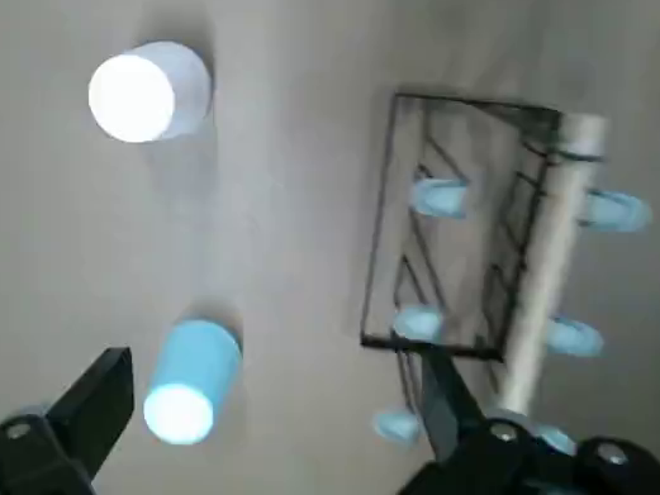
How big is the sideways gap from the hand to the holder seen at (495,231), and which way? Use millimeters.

Roughly 169mm to the right for the holder seen at (495,231).

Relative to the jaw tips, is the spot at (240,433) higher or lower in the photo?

The spot at (240,433) is lower in the photo.

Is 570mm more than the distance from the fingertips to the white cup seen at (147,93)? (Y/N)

Y

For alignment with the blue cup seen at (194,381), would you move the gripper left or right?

Should be left.

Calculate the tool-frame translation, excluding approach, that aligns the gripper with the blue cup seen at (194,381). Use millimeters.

The in-plane displacement from the gripper axis to the blue cup seen at (194,381) amounts to 84mm to the left and 123mm down.

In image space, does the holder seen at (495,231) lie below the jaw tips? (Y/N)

N.

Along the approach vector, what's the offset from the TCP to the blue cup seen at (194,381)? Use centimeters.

Close to 21.6cm.

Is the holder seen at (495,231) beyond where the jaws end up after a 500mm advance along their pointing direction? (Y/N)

N

